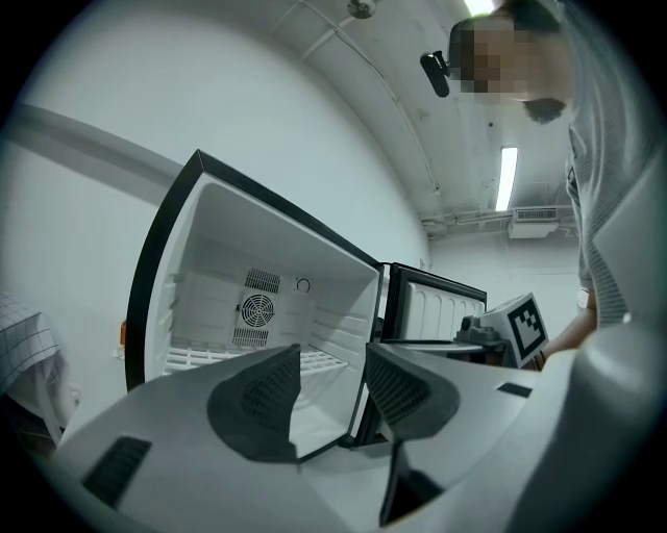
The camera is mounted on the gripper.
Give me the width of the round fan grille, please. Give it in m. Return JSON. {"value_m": 0.084}
